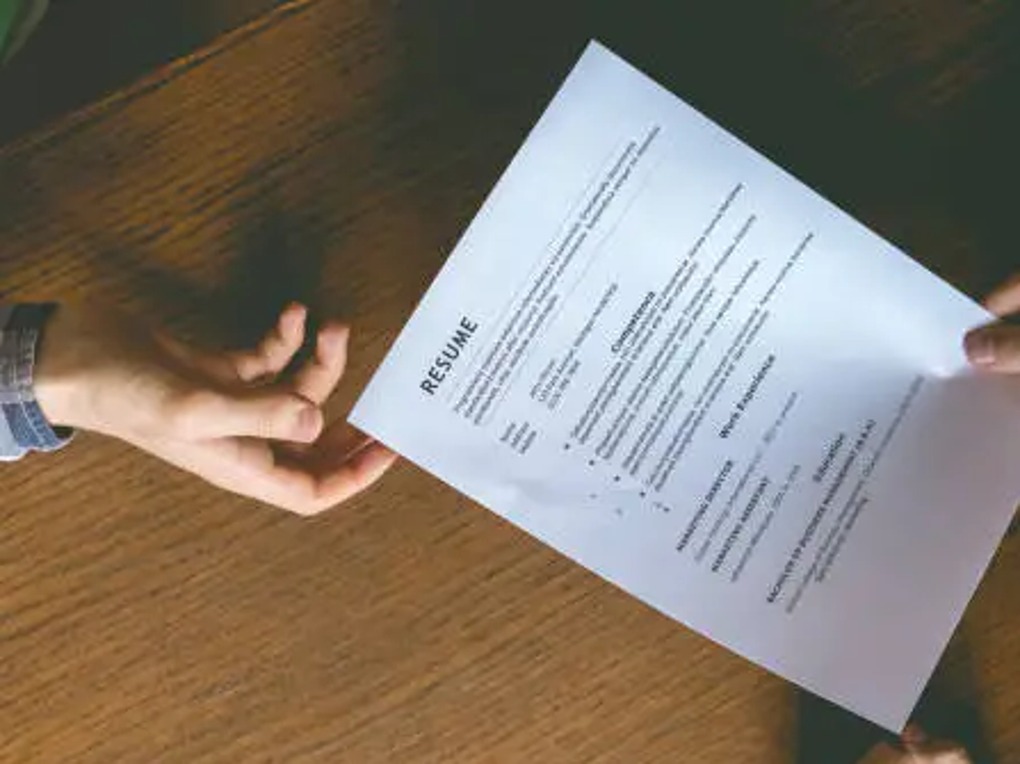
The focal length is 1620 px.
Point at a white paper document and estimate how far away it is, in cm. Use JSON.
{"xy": [715, 393], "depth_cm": 78.3}
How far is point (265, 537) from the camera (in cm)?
82.2
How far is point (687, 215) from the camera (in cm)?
77.6
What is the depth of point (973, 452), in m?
0.80
